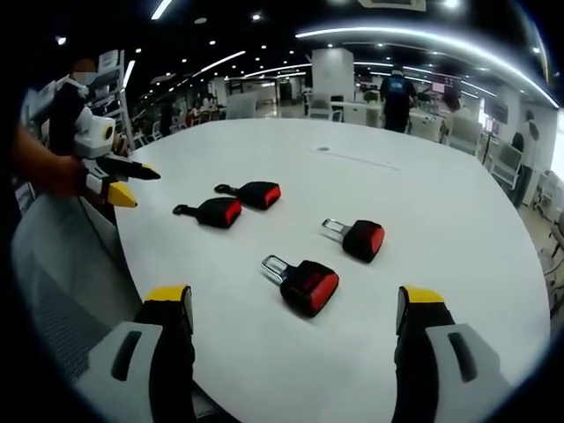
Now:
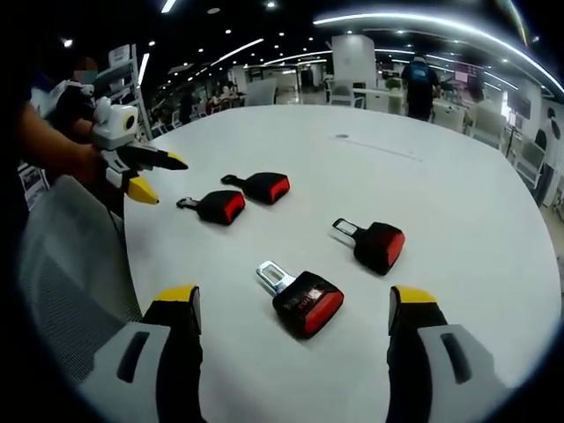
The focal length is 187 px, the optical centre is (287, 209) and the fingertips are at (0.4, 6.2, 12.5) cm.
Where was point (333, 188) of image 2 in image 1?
[319, 194]
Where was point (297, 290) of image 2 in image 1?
[300, 276]
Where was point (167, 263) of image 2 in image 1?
[170, 265]
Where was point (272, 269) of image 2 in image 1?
[274, 261]
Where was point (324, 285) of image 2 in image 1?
[323, 269]
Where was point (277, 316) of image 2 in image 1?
[282, 300]
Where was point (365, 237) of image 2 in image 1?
[351, 233]
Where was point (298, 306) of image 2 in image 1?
[304, 287]
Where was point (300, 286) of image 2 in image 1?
[302, 273]
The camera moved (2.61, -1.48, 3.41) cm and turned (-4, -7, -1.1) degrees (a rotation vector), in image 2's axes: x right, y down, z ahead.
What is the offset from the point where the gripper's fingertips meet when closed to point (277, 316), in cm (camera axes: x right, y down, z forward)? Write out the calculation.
In image 1: (282, 300)
Lens distortion: too large to triangulate
Depth by eye ≈ 15.5 cm
Right of the camera ≈ -0.9 cm
Down from the camera ≈ 10.1 cm
From the fingertips = (right, down, depth) - fingertips = (-0.9, 10.1, 15.5) - (0.4, 6.2, 12.5) = (-1.3, 3.9, 3.0) cm
Between the fingers? no
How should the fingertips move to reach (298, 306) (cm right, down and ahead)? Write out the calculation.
In image 1: (304, 287)
Lens distortion: too large to triangulate
Depth by eye ≈ 13.5 cm
Right of the camera ≈ 0.9 cm
Down from the camera ≈ 7.8 cm
From the fingertips = (right, down, depth) - fingertips = (0.9, 7.8, 13.5) - (0.4, 6.2, 12.5) = (0.5, 1.6, 1.0) cm
Between the fingers? maybe
